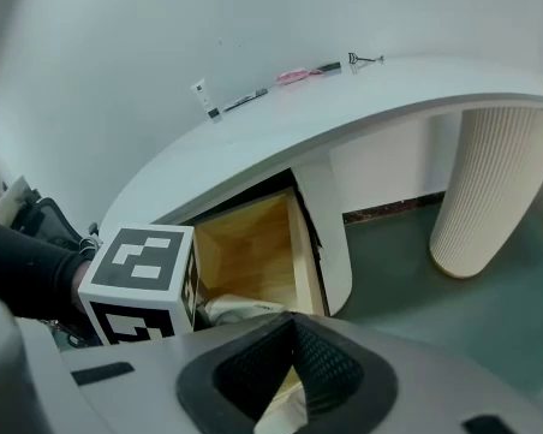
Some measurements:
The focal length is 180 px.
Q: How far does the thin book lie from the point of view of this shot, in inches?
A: I can't tell, because I don't see any thin book.
Q: At which pixel can you see the drawer, and how far away, in inches?
A: (255,243), 15.8in
